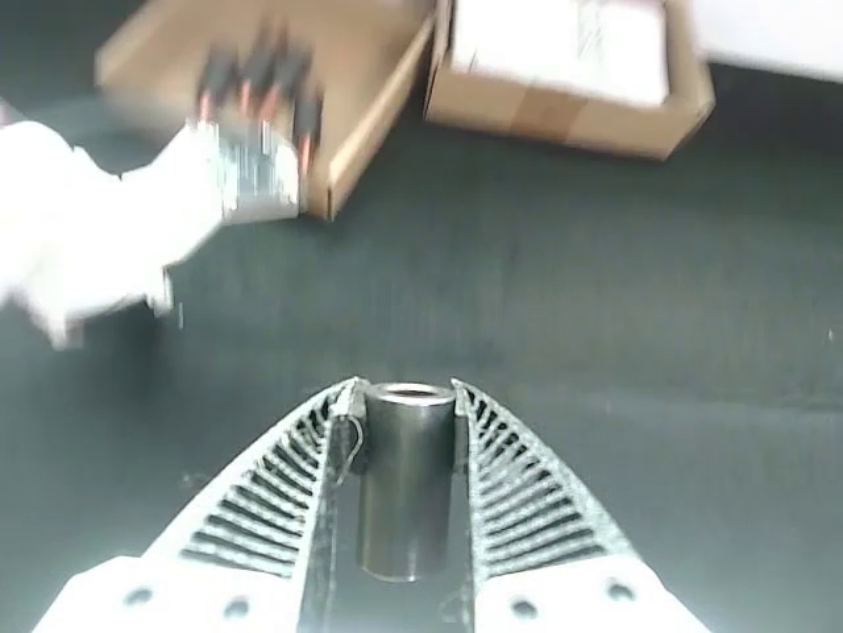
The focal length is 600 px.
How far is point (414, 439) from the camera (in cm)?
12.2
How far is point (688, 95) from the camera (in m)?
0.427
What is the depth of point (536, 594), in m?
0.077
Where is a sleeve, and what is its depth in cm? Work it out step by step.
Position in the image: (410, 489)
Edge pixels: (361, 480), (451, 484)
Size in pixels = √((451 - 361)² + (484 - 480)²) = 90 px
True size ≈ 1.9 cm
Distance from the camera = focal length · true size / size in pixels = 600 · 1.9 / 90 = 12.7 cm
